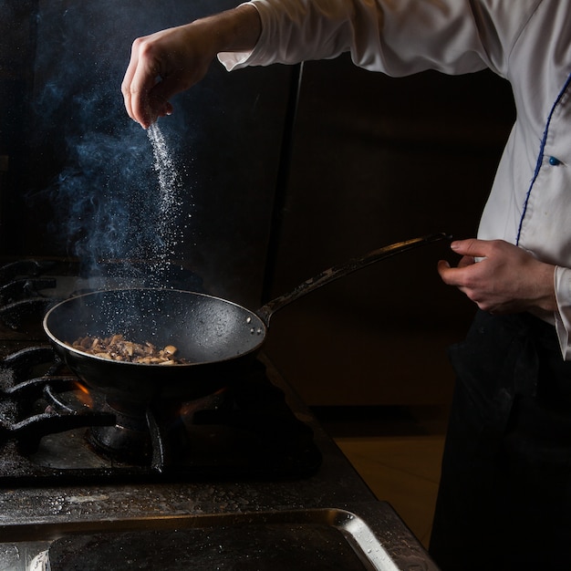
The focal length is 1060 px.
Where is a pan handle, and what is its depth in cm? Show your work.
Pixel: (345, 272)
Edges: (255, 312), (445, 233)
Span in pixels = √((445 − 255)² + (312 − 233)²) = 206 px
True span ≈ 24.9 cm
Depth = focal length × true span ÷ span in pixels = 1060 × 24.9 ÷ 206 = 128.1 cm
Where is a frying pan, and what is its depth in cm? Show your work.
Pixel: (177, 327)
Edges: (65, 359), (448, 236)
Span in pixels = √((448 − 65)² + (359 − 236)²) = 402 px
True span ≈ 49.7 cm
Depth = focal length × true span ÷ span in pixels = 1060 × 49.7 ÷ 402 = 131.0 cm
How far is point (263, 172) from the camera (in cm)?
194.0
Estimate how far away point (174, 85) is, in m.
1.29
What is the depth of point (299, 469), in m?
1.14
